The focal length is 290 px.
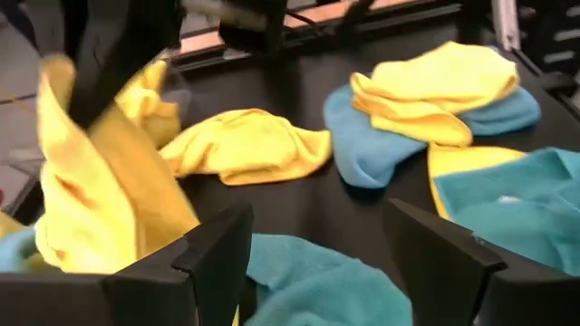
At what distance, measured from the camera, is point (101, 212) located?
0.469ft

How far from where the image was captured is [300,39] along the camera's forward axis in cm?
53.0

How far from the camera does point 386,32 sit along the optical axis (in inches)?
19.94

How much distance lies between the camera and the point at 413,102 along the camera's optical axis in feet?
1.090

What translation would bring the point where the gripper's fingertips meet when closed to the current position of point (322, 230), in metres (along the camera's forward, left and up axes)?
(0.199, -0.021, -0.049)

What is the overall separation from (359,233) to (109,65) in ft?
0.823

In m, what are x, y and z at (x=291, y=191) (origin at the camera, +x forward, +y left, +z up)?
(0.348, 0.001, -0.030)

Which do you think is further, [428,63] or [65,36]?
[428,63]

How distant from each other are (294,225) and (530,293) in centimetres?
27.7

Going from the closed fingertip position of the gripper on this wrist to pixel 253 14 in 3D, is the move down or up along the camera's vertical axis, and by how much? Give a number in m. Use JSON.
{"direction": "up", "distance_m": 0.101}

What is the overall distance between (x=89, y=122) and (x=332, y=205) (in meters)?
0.241

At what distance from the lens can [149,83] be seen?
0.391 m

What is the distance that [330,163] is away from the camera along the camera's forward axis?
0.361m

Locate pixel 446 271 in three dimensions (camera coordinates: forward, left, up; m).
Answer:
(0.070, -0.037, -0.025)

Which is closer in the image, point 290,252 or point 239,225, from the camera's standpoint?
point 239,225

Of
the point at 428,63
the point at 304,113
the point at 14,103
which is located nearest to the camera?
the point at 428,63

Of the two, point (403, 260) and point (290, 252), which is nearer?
point (403, 260)

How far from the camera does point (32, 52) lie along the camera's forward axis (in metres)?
3.450

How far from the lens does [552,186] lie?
0.237 metres

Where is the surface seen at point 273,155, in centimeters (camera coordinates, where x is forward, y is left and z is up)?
(36.1, 2.3, 1.3)

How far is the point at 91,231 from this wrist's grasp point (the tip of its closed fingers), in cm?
11.4

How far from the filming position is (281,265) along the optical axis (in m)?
0.273

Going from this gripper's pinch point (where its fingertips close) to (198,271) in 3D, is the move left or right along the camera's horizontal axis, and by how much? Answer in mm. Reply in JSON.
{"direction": "left", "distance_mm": 30}

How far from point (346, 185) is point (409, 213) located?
249 millimetres

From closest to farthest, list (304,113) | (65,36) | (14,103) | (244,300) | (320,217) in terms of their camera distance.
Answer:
(65,36), (244,300), (320,217), (304,113), (14,103)

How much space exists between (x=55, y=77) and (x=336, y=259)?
239 millimetres

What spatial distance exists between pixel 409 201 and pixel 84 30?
0.297 metres
